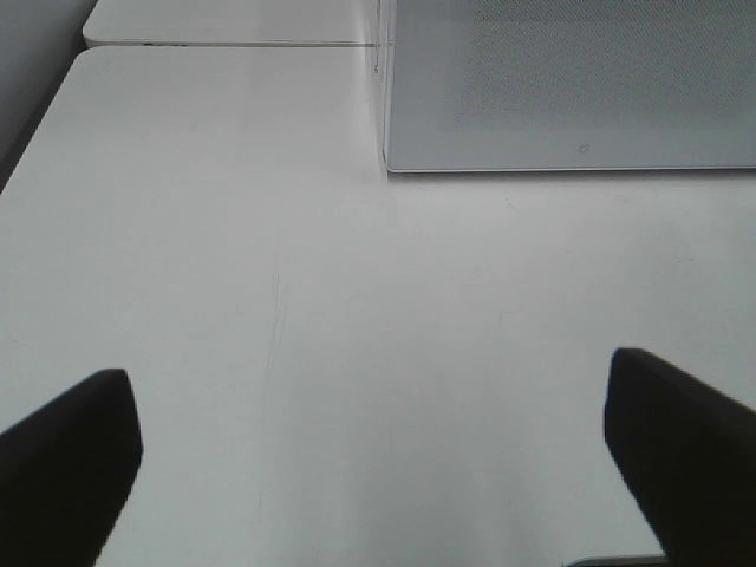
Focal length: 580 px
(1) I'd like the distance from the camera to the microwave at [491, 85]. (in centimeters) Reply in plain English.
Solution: Around 46.4 cm.
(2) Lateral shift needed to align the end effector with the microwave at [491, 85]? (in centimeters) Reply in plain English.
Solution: About 9.8 cm right.
